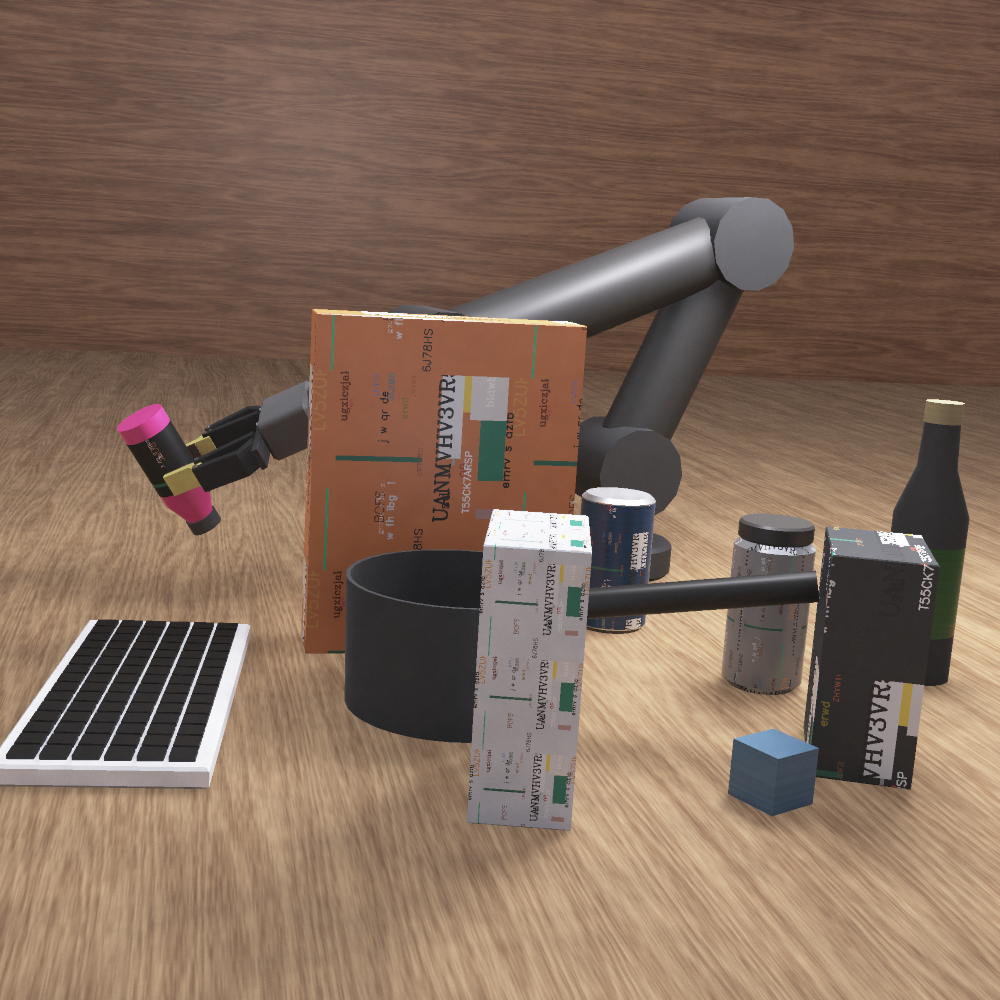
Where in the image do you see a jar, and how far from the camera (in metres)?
(768, 631), 1.003 metres

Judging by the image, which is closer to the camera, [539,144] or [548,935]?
[548,935]

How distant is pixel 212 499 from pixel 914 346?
2.851 metres

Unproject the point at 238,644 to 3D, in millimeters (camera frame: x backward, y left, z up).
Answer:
(-1018, 205, -113)

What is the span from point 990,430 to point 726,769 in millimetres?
2235

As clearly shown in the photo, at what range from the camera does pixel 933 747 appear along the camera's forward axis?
36.55 inches

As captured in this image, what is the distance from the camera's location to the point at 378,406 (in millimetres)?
1021

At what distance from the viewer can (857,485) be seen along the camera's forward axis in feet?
6.662

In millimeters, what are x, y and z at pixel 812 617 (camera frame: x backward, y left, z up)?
(-1252, -302, -113)

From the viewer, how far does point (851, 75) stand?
3.713 meters

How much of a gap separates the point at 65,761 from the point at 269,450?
445mm

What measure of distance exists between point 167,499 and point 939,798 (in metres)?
0.718

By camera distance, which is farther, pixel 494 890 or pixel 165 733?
pixel 165 733

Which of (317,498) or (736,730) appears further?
(317,498)

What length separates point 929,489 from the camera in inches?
41.13

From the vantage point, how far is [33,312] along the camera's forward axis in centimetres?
335.3

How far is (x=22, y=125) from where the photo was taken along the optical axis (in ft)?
10.693

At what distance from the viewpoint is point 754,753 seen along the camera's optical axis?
80.4 centimetres
